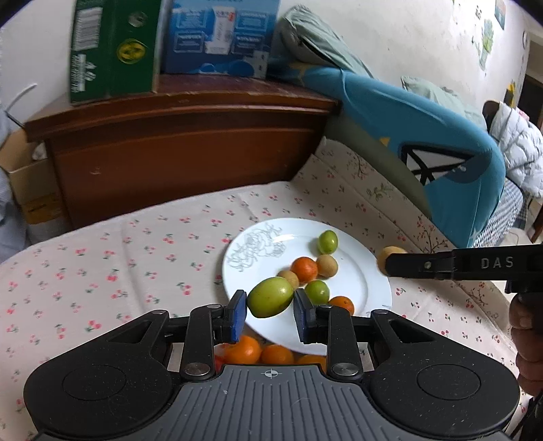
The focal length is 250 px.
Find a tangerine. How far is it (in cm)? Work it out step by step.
Location: (304, 267)
Edges: (296, 275), (315, 262)
Apparent span = √((315 − 296)² + (275 − 262)²) = 23 px
Actual span ≈ 2.6 cm
Depth = focal length × actual span / apparent span = 250 × 2.6 / 23 = 28.3 cm
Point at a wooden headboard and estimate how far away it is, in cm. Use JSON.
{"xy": [206, 133], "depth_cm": 33.6}
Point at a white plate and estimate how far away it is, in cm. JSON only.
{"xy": [266, 248], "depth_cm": 32.3}
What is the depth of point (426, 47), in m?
0.82
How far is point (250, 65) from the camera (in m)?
0.47
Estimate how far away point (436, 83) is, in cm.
98.4
